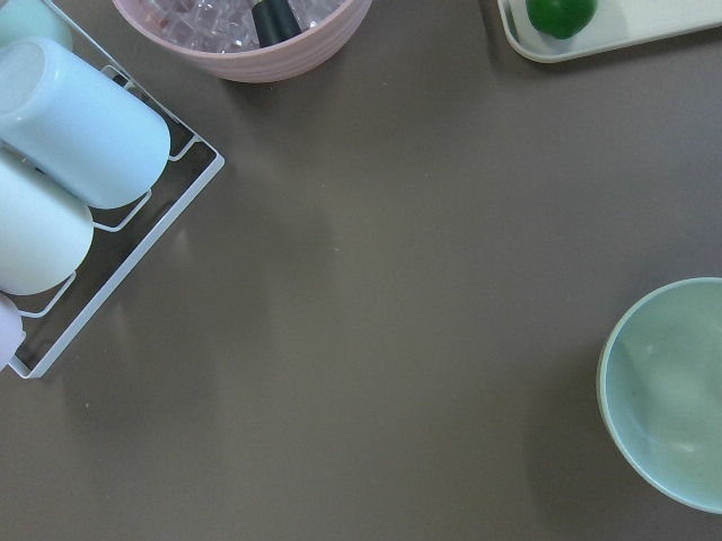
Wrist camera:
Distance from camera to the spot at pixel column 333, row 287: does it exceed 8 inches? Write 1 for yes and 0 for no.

1

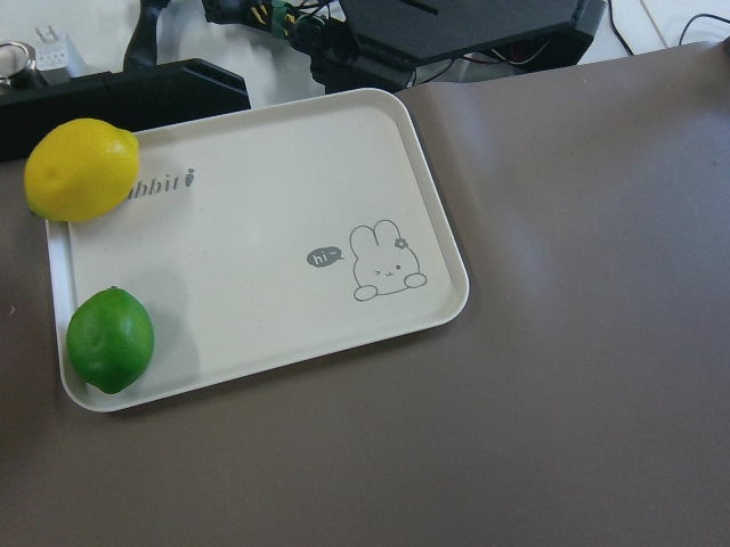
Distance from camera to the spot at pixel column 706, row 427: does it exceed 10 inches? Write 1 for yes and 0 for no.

1

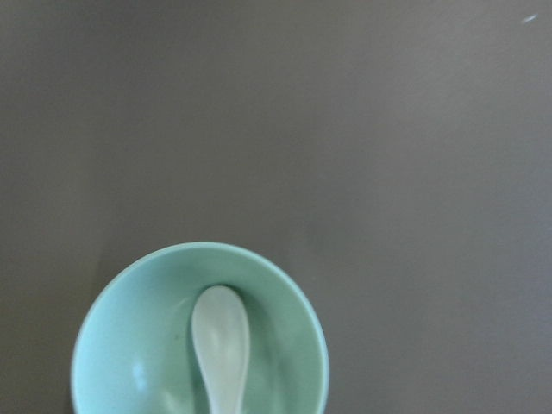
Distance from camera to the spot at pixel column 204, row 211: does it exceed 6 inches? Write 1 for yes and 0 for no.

1

